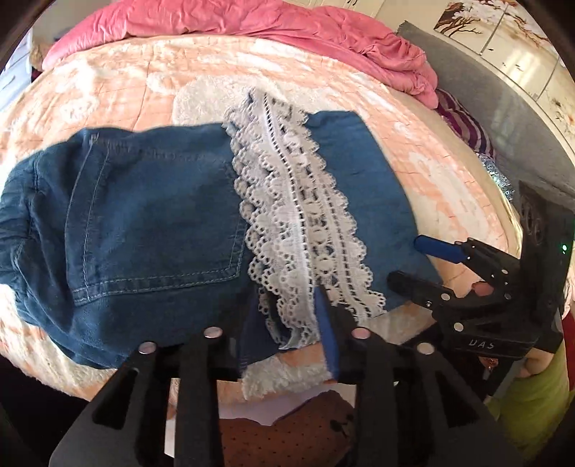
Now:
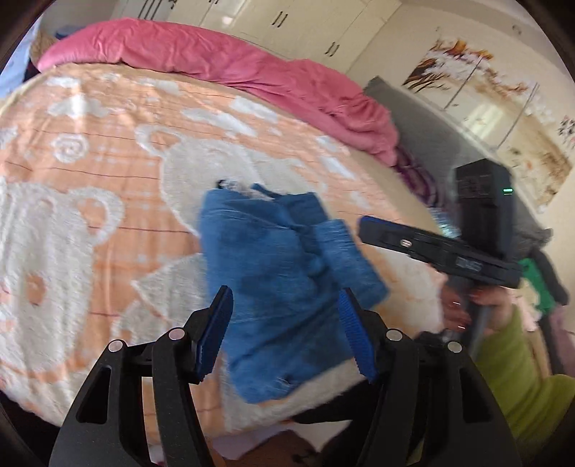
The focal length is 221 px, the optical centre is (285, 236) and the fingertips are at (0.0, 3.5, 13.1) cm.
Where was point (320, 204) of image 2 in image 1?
[363, 122]
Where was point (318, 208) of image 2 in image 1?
[360, 126]
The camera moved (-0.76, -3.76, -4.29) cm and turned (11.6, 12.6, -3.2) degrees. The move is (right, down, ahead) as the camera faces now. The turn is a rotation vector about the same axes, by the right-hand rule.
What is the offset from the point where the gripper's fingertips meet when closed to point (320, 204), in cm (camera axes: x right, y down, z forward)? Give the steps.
Same point in image 1: (363, 122)
Lens distortion: too large to triangulate
Depth by eye ≈ 31.7 cm
Right of the camera = (x - centre x) * depth / focal length = (320 - 285) * 31.7 / 221 = 5.0 cm
Down from the camera = (y - centre y) * depth / focal length = (204 - 236) * 31.7 / 221 = -4.6 cm
From the fingertips = (right, down, depth) - fingertips = (5.0, -4.6, 31.7) - (0.0, 3.5, 13.1) = (5.0, -8.1, 18.6) cm
Between the fingers? no
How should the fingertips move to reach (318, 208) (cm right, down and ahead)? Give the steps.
Same point in image 1: (360, 126)
Lens distortion: too large to triangulate
Depth by eye ≈ 30.9 cm
Right of the camera = (x - centre x) * depth / focal length = (318 - 285) * 30.9 / 221 = 4.6 cm
Down from the camera = (y - centre y) * depth / focal length = (208 - 236) * 30.9 / 221 = -3.9 cm
From the fingertips = (right, down, depth) - fingertips = (4.6, -3.9, 30.9) - (0.0, 3.5, 13.1) = (4.6, -7.4, 17.8) cm
Between the fingers? no
